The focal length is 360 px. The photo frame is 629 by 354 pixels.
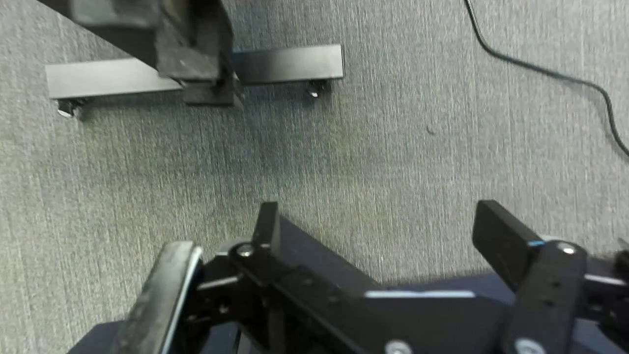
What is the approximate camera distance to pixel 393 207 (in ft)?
2.828

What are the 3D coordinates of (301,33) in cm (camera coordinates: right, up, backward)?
(-3.0, 32.9, -82.3)

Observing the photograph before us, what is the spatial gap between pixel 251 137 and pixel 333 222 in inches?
11.05

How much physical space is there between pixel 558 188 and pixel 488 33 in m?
0.410

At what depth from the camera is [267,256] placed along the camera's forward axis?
11.3 centimetres

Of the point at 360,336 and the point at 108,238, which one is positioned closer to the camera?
the point at 360,336

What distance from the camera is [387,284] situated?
2.881 ft

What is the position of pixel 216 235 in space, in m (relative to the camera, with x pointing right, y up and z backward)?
(-0.234, -0.138, -0.864)

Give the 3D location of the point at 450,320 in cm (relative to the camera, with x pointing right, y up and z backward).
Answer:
(3.5, -3.6, -9.2)

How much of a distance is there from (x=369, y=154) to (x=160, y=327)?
2.592 feet

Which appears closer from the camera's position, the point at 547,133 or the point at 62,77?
the point at 62,77

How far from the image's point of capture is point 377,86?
32.97 inches

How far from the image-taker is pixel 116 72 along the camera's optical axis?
743mm

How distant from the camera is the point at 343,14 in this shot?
0.823 metres

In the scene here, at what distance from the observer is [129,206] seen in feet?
2.786

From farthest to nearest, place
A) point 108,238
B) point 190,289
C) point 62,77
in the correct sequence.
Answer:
point 108,238 → point 62,77 → point 190,289

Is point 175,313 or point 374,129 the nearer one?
point 175,313

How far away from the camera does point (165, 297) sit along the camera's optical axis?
92 mm

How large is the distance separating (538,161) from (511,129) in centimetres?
10.4

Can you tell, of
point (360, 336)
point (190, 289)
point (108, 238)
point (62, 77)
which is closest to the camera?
point (360, 336)

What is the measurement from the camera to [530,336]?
3.11 inches

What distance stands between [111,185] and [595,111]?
1.160 metres
